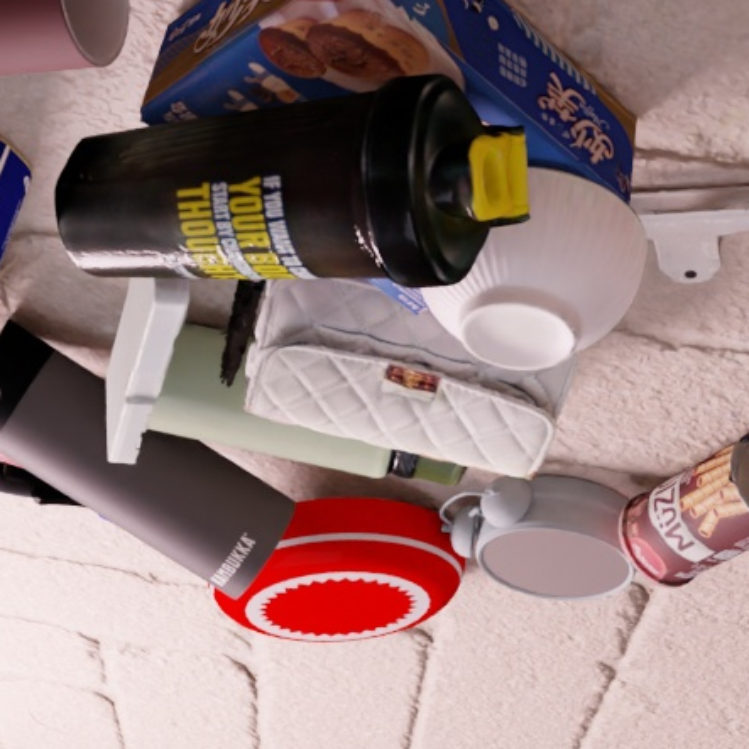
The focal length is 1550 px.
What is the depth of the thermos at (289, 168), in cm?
72.7
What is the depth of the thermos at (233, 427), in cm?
103.4
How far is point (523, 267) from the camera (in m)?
0.745
